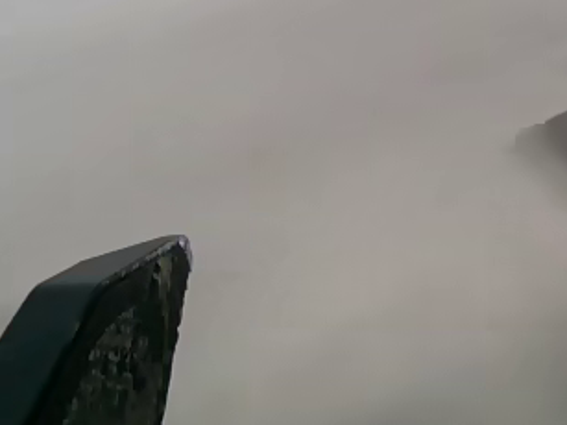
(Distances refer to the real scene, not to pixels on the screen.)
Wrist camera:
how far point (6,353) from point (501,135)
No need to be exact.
Roughly 24 centimetres.

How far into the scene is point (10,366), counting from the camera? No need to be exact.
Looks like 7 centimetres.

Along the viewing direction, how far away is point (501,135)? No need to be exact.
I'd estimate 27 centimetres.

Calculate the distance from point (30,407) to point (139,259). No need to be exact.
The distance is about 3 centimetres.

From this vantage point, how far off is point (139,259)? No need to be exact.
Looks like 9 centimetres.

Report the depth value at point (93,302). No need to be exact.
Maybe 7 centimetres.

